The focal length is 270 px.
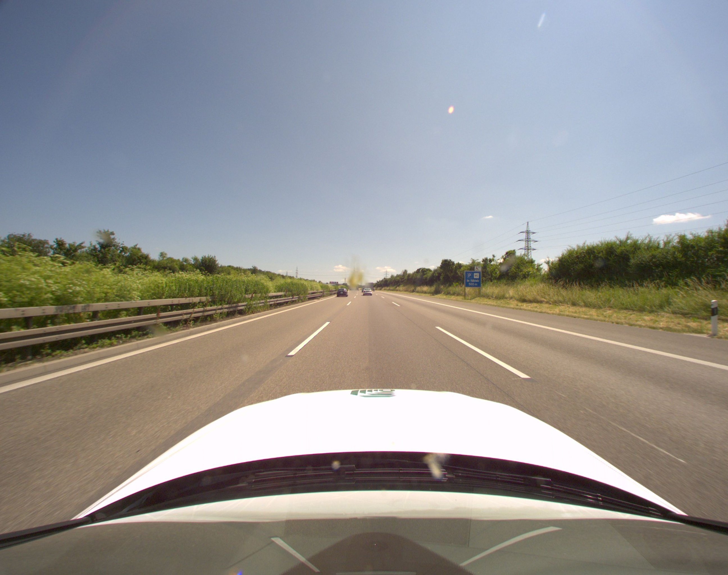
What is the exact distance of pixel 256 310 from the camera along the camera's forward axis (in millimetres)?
15494

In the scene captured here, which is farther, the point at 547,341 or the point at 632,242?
the point at 632,242

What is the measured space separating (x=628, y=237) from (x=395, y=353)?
20603mm

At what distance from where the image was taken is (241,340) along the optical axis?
800 centimetres

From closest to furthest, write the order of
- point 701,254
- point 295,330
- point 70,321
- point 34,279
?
1. point 34,279
2. point 70,321
3. point 295,330
4. point 701,254

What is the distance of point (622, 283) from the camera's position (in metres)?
16.9

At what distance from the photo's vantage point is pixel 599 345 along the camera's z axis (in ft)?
23.0

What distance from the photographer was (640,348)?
261 inches

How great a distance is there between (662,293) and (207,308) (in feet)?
68.4

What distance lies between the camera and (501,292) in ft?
92.3

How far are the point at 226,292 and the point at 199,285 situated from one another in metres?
1.54

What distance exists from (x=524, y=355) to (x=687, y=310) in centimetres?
1152

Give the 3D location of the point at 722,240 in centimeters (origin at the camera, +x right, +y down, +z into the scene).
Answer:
(1683, -215, 1297)

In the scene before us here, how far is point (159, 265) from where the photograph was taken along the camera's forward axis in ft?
141

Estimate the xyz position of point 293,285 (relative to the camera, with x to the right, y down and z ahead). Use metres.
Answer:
(-6.85, -0.05, 24.54)

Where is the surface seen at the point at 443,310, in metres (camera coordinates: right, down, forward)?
(4.81, 1.59, 17.75)

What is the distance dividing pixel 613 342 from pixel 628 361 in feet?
7.86

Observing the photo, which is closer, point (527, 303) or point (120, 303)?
point (120, 303)

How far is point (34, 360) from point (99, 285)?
2220 mm

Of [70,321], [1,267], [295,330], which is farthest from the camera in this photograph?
[295,330]

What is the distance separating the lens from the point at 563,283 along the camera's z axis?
72.7 ft

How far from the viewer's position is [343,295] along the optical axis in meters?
44.6

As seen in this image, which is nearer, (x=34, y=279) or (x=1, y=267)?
(x=1, y=267)
